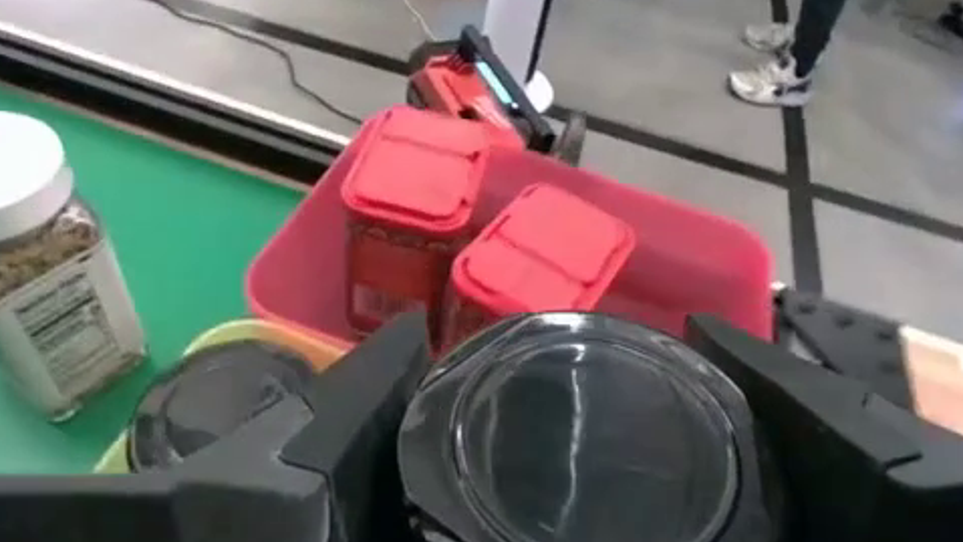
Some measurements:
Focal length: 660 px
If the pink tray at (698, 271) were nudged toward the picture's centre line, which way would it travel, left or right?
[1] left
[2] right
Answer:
1
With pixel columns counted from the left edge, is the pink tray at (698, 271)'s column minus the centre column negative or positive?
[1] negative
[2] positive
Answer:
2
